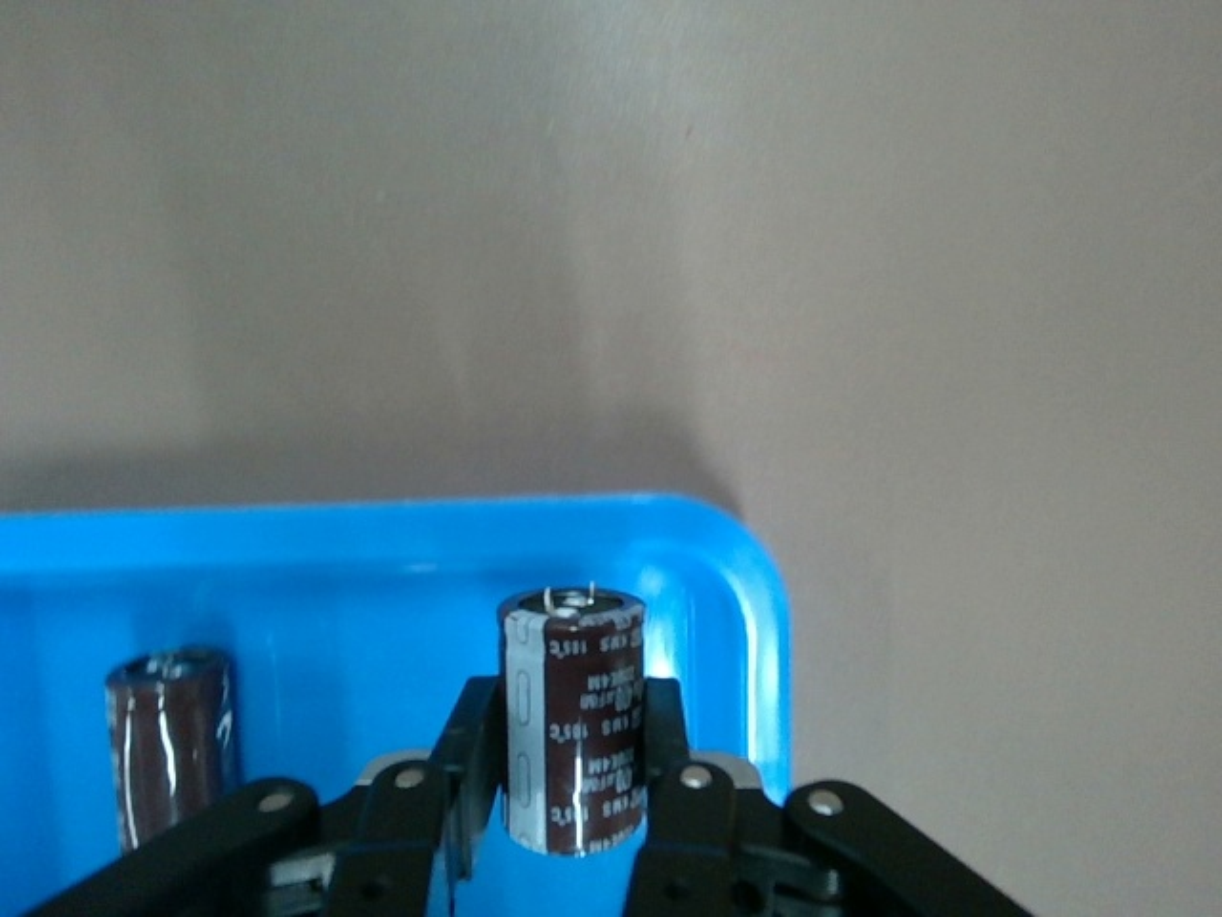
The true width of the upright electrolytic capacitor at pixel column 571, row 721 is 26 millimetres.
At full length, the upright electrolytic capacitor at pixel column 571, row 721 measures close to 50 millimetres.
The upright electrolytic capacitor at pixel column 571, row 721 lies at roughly 135 millimetres from the camera.
